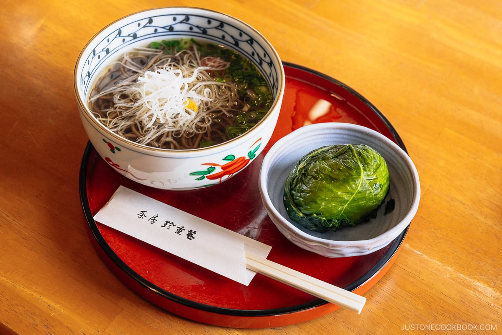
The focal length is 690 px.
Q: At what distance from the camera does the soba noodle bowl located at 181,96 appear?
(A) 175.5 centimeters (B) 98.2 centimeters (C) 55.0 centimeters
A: C
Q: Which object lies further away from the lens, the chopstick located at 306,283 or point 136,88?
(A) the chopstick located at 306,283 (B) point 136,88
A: B
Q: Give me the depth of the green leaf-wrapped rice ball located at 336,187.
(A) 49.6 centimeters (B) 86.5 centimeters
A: A
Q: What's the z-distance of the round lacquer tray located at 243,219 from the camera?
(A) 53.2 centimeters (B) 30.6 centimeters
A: A
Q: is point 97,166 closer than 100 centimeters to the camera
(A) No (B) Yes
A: B
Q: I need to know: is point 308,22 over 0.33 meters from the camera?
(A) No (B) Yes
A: B
